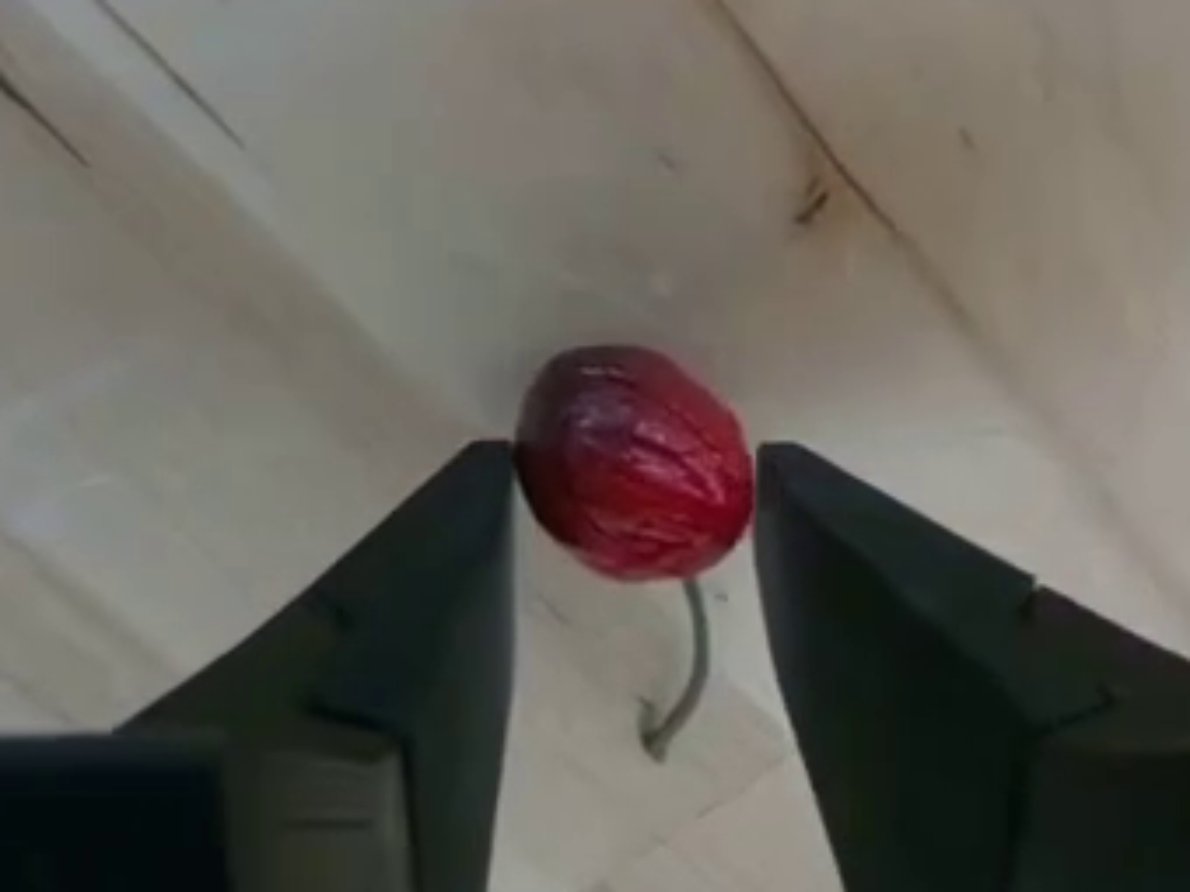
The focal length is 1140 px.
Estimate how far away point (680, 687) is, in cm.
12.1
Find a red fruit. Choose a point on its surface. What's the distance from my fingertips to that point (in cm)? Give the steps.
Where the fingertips would meet: pixel (664, 492), depth ≈ 10.9 cm
Red fruit: pixel (635, 463), depth ≈ 9.8 cm
Forward = object depth − fingertip depth = 9.8 − 10.9 = -1.1 cm
Right of the fingertips ≈ -0.4 cm
Down from the fingertips ≈ -0.4 cm
Straight-line distance = √(forward² + right² + down²) = √((-1.1)² + (-0.4)² + (-0.4)²) = 1.2 cm
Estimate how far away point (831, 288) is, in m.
0.108
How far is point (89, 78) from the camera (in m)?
0.103
